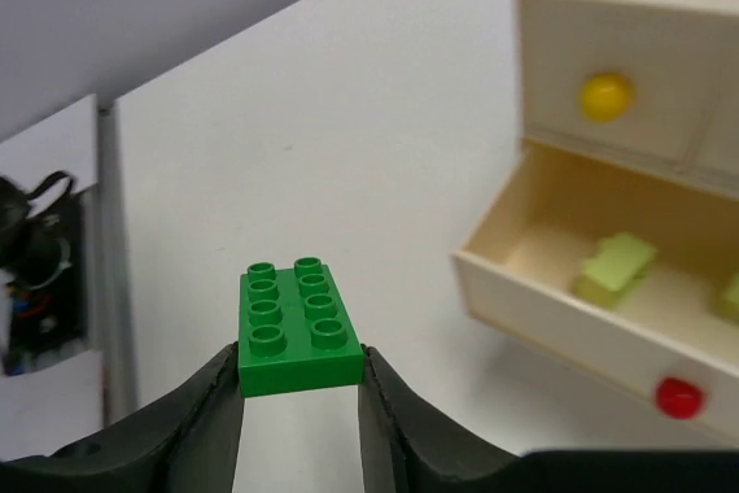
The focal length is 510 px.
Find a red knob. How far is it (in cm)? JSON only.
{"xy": [677, 396], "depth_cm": 21.7}
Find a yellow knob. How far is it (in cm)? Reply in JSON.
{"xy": [607, 95], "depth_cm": 20.1}
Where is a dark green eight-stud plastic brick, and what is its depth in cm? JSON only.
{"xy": [298, 323], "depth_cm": 14.1}
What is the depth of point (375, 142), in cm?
51.1
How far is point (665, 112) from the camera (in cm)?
20.0
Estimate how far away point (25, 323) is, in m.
0.552
